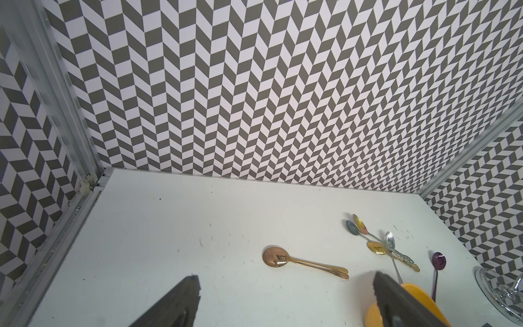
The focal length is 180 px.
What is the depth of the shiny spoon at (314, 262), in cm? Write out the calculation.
Real span ≈ 20.6 cm
Opposite edges: (262, 254), (345, 268)
Apparent span = √((345 − 262)² + (268 − 254)²) = 84 px
Depth = focal length × real span ÷ apparent span = 180 × 20.6 ÷ 84 = 44.1 cm
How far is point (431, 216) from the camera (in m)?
0.767
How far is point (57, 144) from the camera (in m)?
0.337
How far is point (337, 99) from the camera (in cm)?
45.0
